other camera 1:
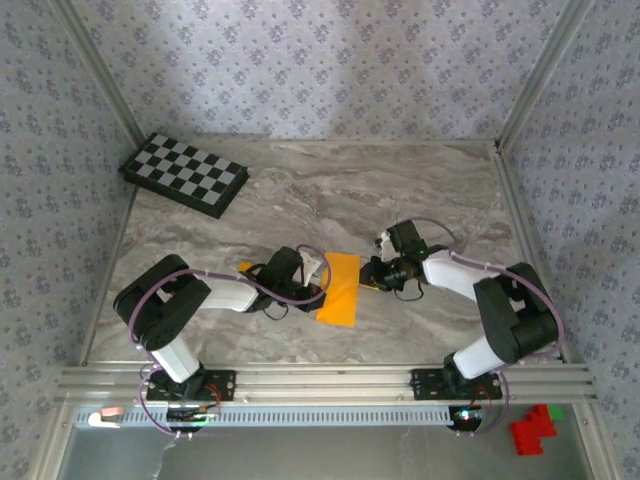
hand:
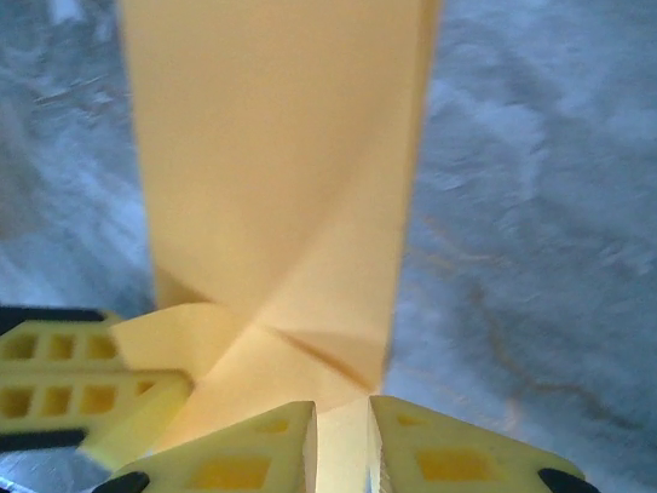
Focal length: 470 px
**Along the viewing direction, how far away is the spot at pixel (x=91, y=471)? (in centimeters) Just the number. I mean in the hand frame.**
15.8

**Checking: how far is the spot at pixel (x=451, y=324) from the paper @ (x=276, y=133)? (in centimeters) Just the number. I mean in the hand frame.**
6.2

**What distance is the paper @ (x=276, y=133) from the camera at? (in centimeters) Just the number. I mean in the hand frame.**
11.9

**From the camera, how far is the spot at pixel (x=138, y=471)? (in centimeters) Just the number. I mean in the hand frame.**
6.6

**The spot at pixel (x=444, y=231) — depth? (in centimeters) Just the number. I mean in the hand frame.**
9.7

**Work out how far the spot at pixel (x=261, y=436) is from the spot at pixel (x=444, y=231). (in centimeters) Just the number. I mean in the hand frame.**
5.2

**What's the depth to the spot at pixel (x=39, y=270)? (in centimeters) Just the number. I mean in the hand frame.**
25.5

